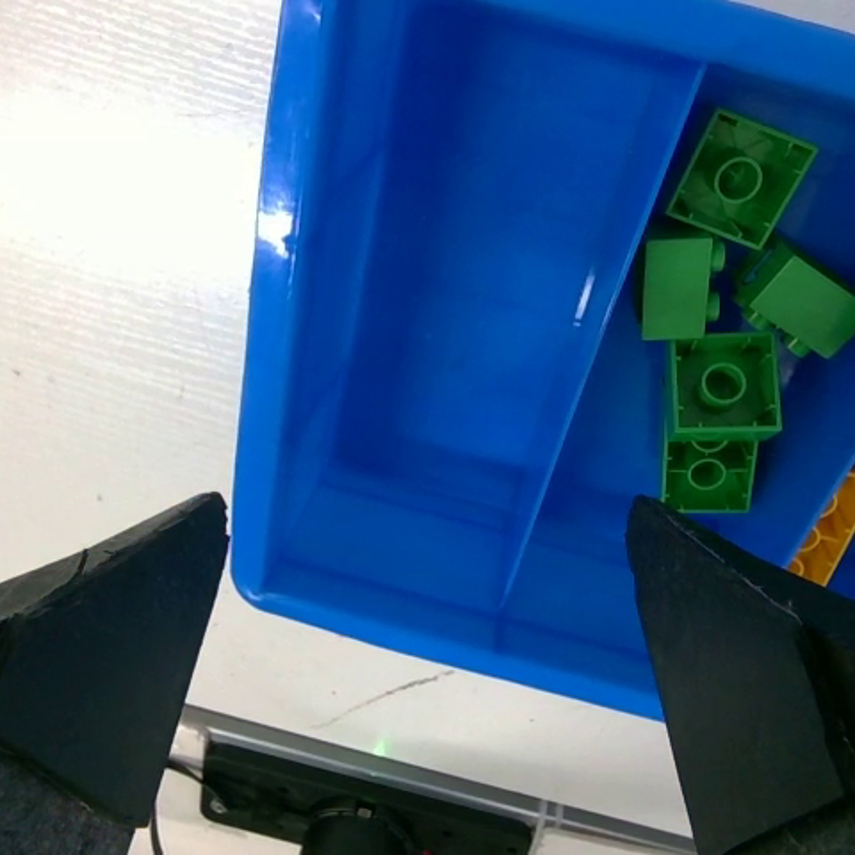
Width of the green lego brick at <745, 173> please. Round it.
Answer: 3 cm
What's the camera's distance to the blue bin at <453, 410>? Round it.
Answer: 28 cm
